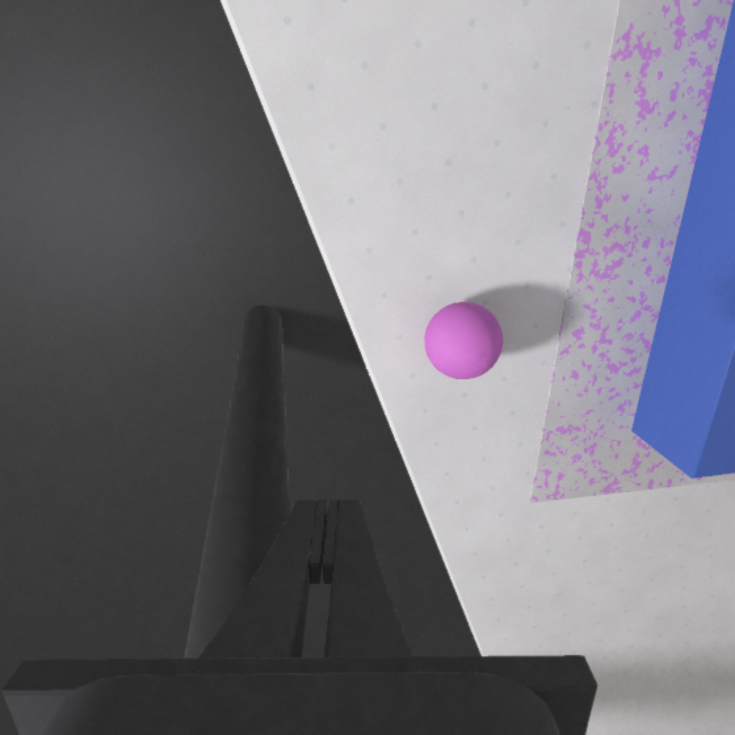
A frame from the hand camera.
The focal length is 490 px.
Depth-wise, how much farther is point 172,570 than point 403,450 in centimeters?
That's about 111.7 centimetres.
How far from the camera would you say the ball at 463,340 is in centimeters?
Depth: 25.0 centimetres.
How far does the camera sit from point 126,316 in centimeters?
Roughly 112.4 centimetres from the viewpoint.
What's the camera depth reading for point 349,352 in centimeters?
125.4 centimetres or so.
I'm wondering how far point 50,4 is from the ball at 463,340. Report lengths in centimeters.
Close to 109.0 centimetres.
